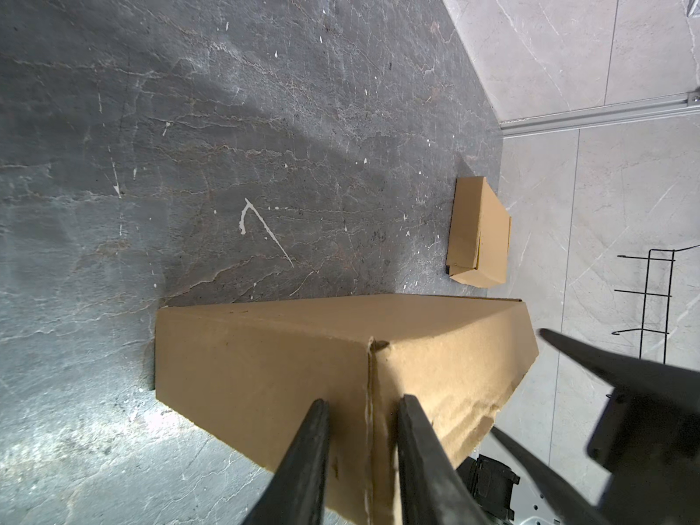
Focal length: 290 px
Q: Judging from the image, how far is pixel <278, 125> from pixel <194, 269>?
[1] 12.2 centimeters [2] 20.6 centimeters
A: [1]
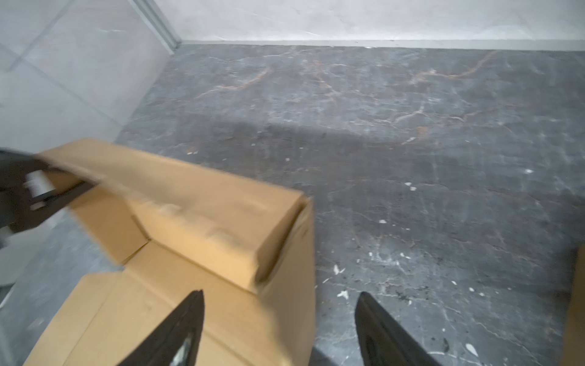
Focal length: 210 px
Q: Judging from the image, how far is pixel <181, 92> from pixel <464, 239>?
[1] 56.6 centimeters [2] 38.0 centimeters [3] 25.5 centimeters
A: [1]
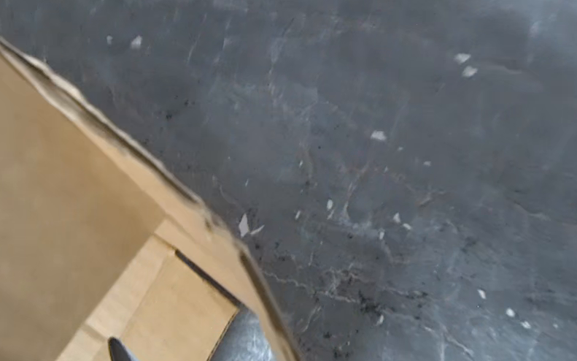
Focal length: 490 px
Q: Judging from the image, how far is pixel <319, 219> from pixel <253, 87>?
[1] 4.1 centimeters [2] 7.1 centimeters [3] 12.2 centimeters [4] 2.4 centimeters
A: [2]
